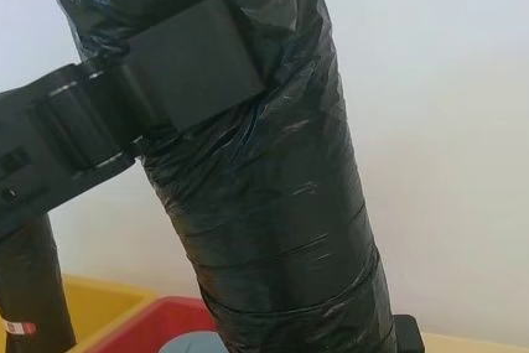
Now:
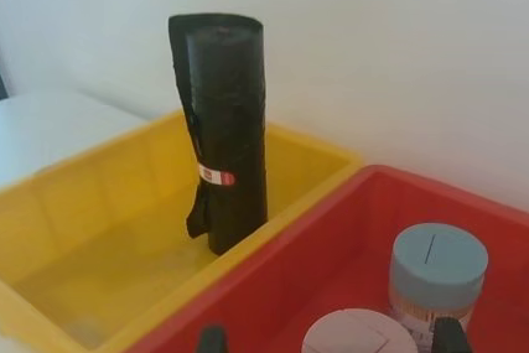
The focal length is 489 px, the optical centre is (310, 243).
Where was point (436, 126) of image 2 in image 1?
hidden
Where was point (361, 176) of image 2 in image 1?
[152, 307]
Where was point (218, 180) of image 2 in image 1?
[21, 330]
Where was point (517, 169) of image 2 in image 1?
hidden
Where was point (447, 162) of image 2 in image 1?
hidden
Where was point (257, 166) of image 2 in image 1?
[57, 313]
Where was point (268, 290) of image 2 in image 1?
out of view
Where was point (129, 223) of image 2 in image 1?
out of view
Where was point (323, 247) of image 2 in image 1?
out of view
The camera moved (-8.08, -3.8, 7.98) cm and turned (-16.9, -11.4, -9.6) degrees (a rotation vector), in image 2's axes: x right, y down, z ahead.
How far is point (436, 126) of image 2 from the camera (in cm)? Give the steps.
Same point in image 1: hidden, so can't triangulate
Estimated depth: about 35.4 cm
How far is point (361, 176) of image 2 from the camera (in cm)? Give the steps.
Same point in image 1: (152, 307)
Lens distortion: small
With the camera's turn undone = (152, 307) rotated by (16.9, 11.4, 9.6) degrees = (257, 144)
Shift in x = 257 - 361 = -104 px
Pixels from centre = 257 - 310 = -53 px
Depth = (focal length * move right - pixels from centre * move ahead) / shift = (489 * (-8.08) - (-53) * 7.98) / (-104) = (-3951.12 - (-422.94)) / (-104) = -3528.18 / (-104) = 33.9 cm
